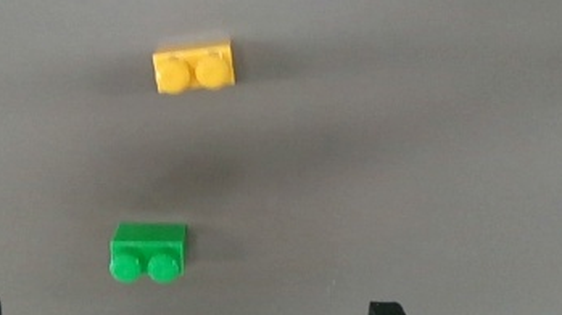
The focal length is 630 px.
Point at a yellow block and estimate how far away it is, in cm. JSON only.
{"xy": [202, 66], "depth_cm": 49.3}
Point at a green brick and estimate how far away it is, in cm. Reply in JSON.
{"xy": [145, 249], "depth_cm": 53.9}
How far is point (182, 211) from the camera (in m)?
0.57
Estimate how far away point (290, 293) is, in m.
0.59
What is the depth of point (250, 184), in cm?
56.3
